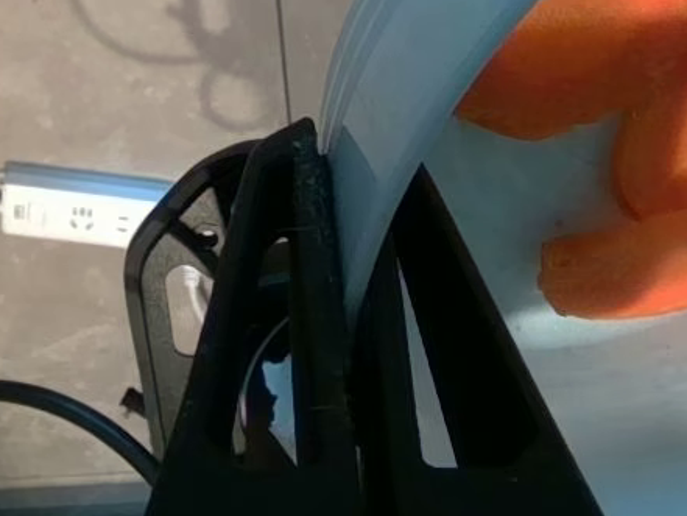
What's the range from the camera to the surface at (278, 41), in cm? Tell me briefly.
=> Relative to the camera, the surface at (278, 41) sits at a depth of 78.8 cm.
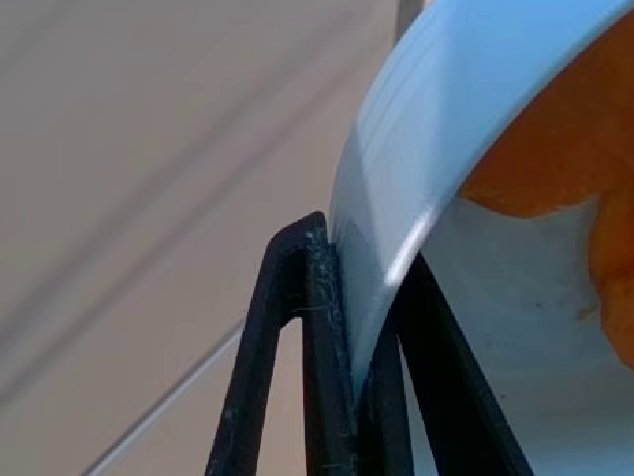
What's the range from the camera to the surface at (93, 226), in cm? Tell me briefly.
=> Relative to the camera, the surface at (93, 226) sits at a depth of 28.1 cm.
